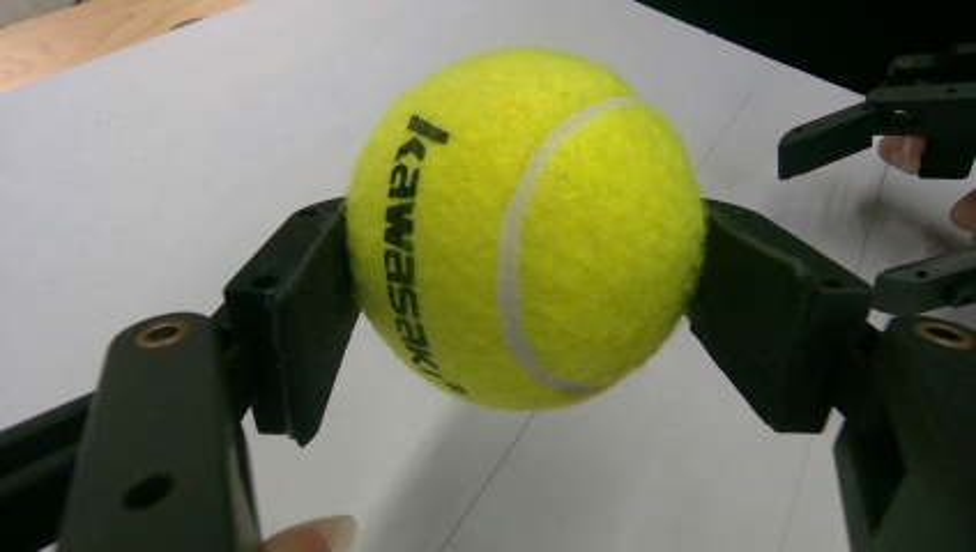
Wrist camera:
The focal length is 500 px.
Which way, leftward or rightward in the camera's view, must the tennis ball be slid to knock into the wooden strip?
(A) rightward (B) leftward

B

Is the wooden strip lost if only the left half of the frame is kept?
(A) yes (B) no

B

A curtain is lowered over the photo from its top edge. Which of the tennis ball or the wooden strip gets covered first?
(A) the wooden strip (B) the tennis ball

A

If a depth image from this camera shows near things brighter, would the wooden strip appear brighter than the tennis ball?
(A) no (B) yes

A

